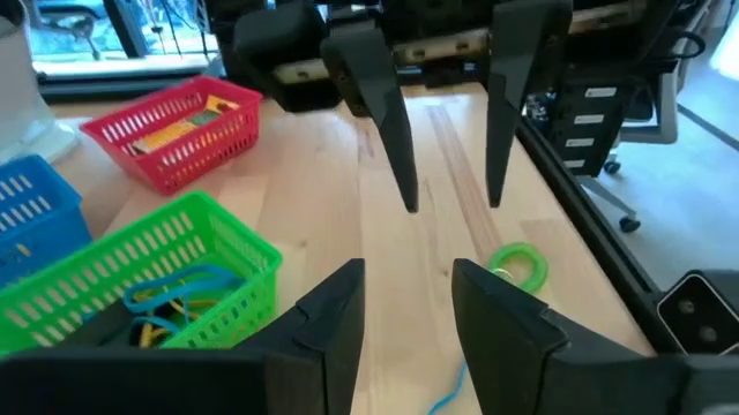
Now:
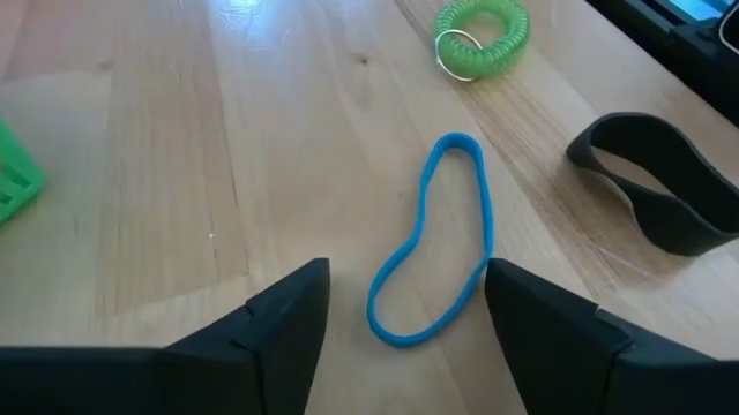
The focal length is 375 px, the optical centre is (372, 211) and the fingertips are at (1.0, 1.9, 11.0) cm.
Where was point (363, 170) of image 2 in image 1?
[434, 346]
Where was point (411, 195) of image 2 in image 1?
[458, 365]
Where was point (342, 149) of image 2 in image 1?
[424, 330]
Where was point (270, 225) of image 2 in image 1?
[381, 364]
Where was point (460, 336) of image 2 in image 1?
out of view
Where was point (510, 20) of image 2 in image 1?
[537, 263]
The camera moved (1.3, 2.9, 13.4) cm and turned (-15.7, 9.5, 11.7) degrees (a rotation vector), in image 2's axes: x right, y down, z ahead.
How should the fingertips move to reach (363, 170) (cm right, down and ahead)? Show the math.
In image 1: (434, 346)
Lens distortion: small
Without the rotation = (434, 346) rotated by (15.7, -9.5, -11.7) degrees = (384, 229)
Parallax in y = 229 - 170 = 59 px
Pixels from centre = 229 - 211 = 18 px
Depth = (focal length × move down - pixels from centre × move ahead) / parallax = (375 × 2.9 - 18 × 13.4) / 59 = (1087.5 - 241.2) / 59 = 846.3 / 59 = 14.3 cm
Right of the camera = (x - centre x) × depth / focal length = (363 - 372) × 14.3 / 375 = -0.3 cm
Down from the camera = (y - centre y) × depth / focal length = (170 - 211) × 14.3 / 375 = -1.6 cm
Offset = (right, down, depth) - fingertips = (-0.3, -1.6, 14.3) - (1.0, 1.9, 11.0) = (-1.3, -3.5, 3.3) cm
Is that point where the fingertips would close? no
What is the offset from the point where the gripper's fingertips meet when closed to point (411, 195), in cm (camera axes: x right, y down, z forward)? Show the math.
In image 1: (458, 365)
Lens distortion: too large to triangulate
Depth by eye ≈ 13.2 cm
Right of the camera = (x - centre x) × depth / focal length = (411 - 372) × 13.2 / 375 = 1.4 cm
Down from the camera = (y - centre y) × depth / focal length = (195 - 211) × 13.2 / 375 = -0.6 cm
Offset = (right, down, depth) - fingertips = (1.4, -0.6, 13.2) - (1.0, 1.9, 11.0) = (0.4, -2.5, 2.2) cm
Is that point where the fingertips would close? no
